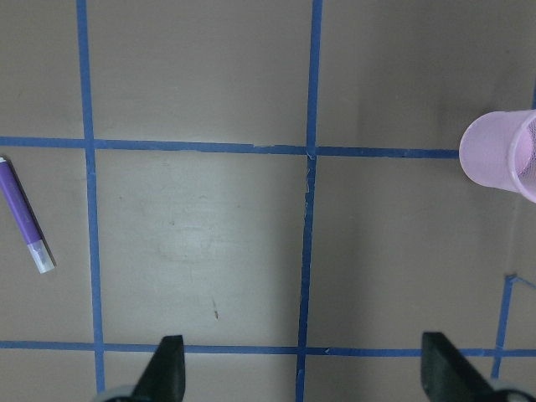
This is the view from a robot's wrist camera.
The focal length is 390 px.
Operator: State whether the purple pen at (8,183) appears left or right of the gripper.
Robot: I'd say left.
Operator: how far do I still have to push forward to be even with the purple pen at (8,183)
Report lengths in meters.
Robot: Estimated 0.261 m.
